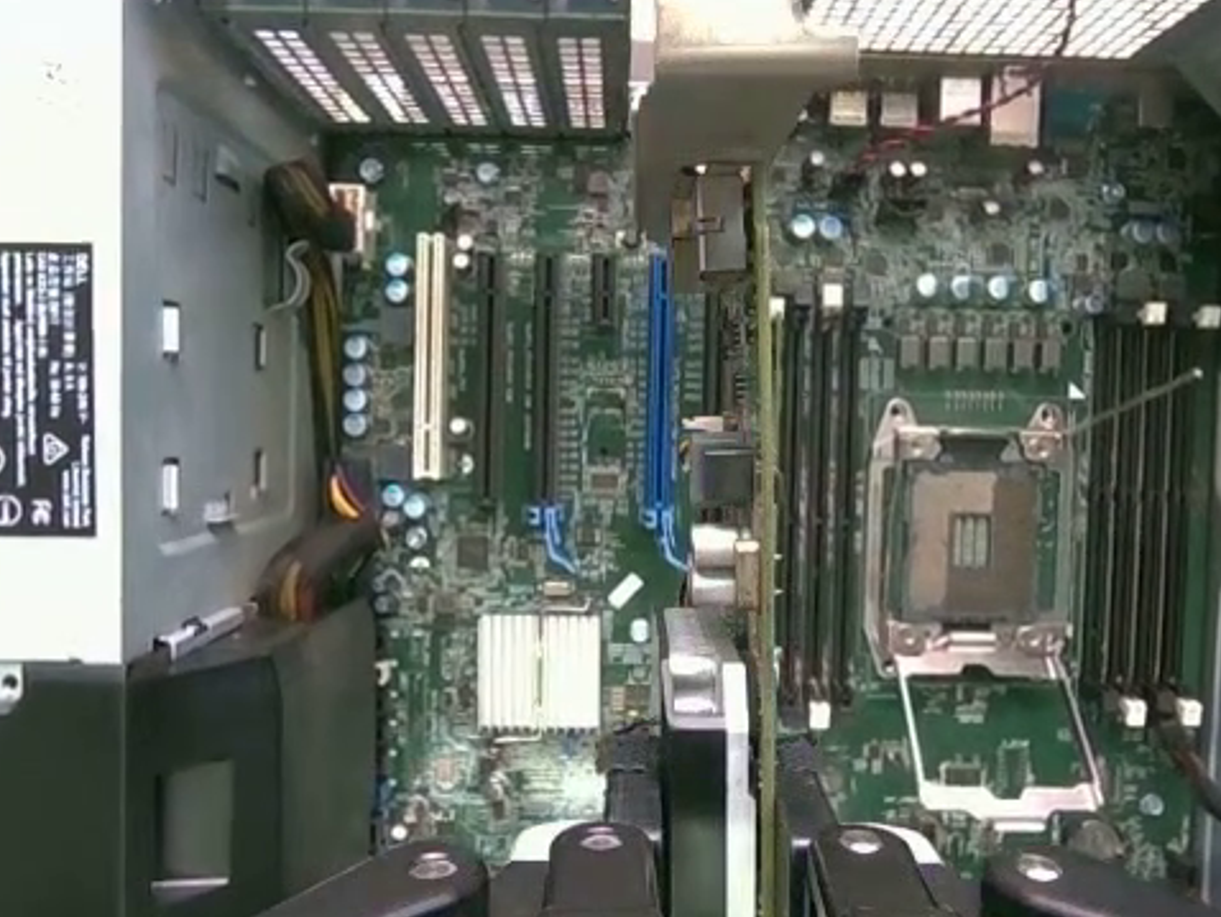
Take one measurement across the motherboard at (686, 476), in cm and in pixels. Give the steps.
Actual size ≈ 31.1 cm
Edge pixels: (356, 471), (1204, 484)
Size in the image = √((1204 - 356)² + (484 - 471)²) = 848 px
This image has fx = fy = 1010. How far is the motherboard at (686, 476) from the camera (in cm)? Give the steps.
Depth = focal length × actual size / size in the image = 1010 × 31.1 / 848 = 37.0 cm
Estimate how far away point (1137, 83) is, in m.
0.344
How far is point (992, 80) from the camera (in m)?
0.338
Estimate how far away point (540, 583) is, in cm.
36.7
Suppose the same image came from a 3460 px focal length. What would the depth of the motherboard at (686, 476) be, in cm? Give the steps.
Depth = focal length × actual size / size in the image = 3460 × 31.1 / 848 = 126.9 cm
